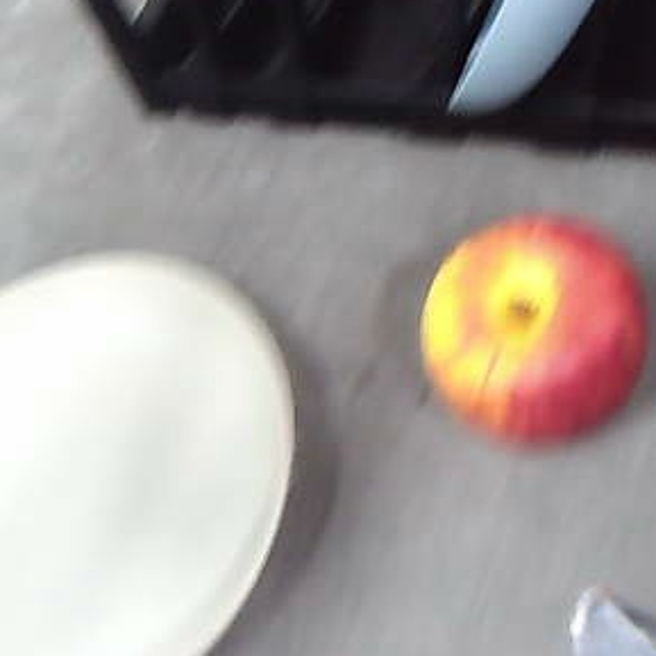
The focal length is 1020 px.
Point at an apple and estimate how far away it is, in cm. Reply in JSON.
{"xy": [536, 328], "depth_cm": 31.9}
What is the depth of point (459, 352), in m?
0.327
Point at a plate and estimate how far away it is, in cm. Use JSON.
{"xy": [57, 516], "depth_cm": 42.3}
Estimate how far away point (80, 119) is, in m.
0.535
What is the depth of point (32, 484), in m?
0.436
